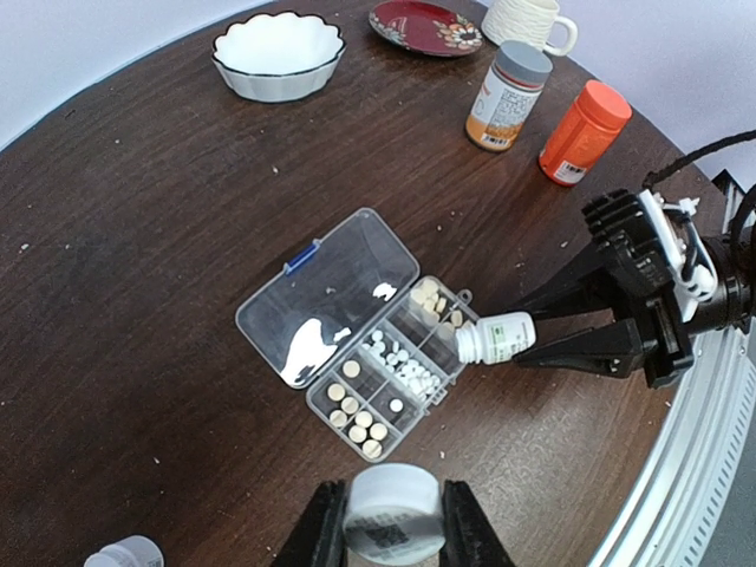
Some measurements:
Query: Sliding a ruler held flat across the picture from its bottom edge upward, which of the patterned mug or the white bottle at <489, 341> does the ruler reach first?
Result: the white bottle
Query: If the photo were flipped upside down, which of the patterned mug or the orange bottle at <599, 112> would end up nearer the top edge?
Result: the orange bottle
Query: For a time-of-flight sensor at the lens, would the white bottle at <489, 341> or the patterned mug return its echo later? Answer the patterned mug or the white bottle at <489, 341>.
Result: the patterned mug
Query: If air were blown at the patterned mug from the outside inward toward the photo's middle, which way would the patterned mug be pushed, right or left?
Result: left
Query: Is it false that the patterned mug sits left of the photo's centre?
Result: yes
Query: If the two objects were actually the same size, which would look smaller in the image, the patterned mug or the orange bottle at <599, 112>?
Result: the patterned mug
